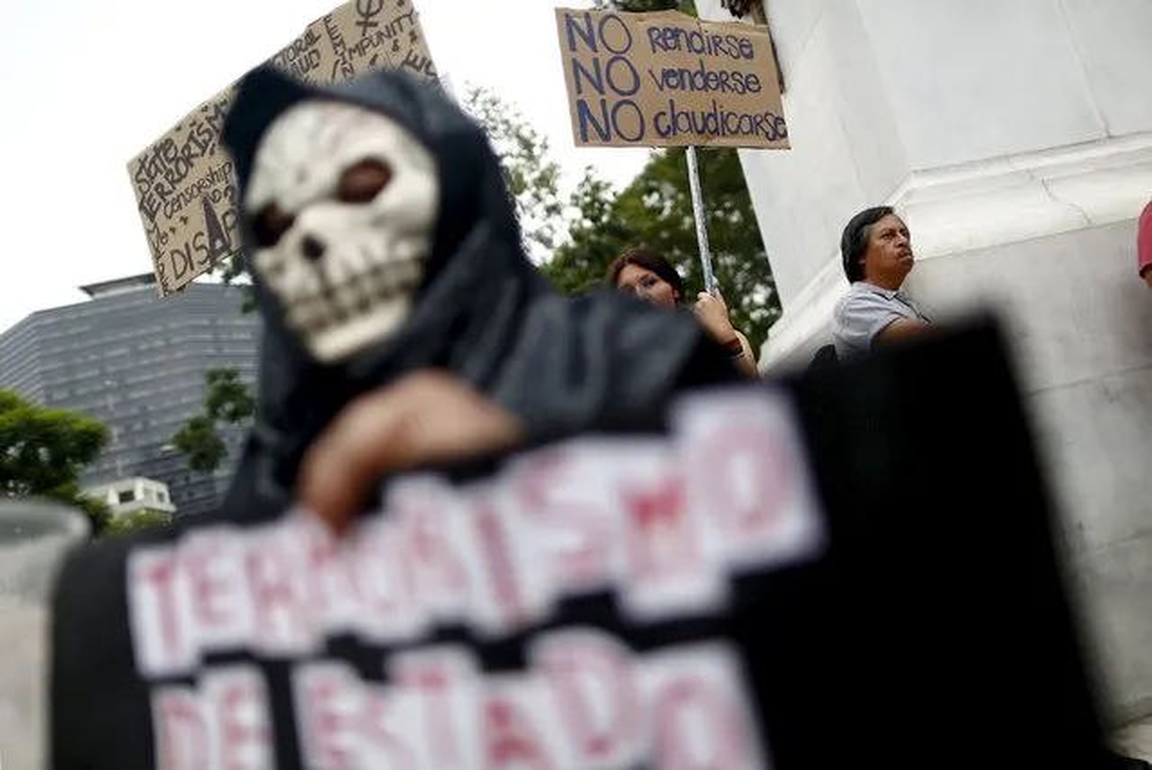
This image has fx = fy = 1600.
Okay, and how long is the cardboard sign at (669, 82)? Give it in cm. Best guess, 59 centimeters.
